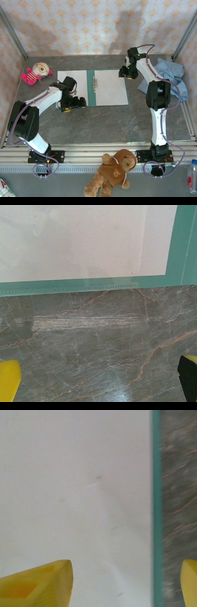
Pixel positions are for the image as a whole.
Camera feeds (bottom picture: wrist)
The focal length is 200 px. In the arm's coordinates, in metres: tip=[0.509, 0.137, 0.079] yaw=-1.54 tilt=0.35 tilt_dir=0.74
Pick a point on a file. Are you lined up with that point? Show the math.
File: at (53, 466)
Spot straight below the gripper: (144, 527)
Gap right in the image ≈ -0.072 m
Gap up in the image ≈ 0.045 m
Image right, in the arm's axes = (cos(yaw), sin(yaw)) = (cos(-1.54), sin(-1.54)) = (0.031, -1.000)
Image up, in the arm's axes = (-sin(yaw), cos(yaw)) = (1.000, 0.031)
Move = gap right * image right + gap up * image up = -0.072 * (0.031, -1.000) + 0.045 * (1.000, 0.031) = (0.043, 0.073) m
New position = tip + move = (0.509, 0.137) + (0.043, 0.073) = (0.552, 0.210) m
Length of the move = sqrt(0.043^2 + 0.073^2) = 0.085 m
Lined up (within 0.02 m)? 0.085 >= 0.02, so no
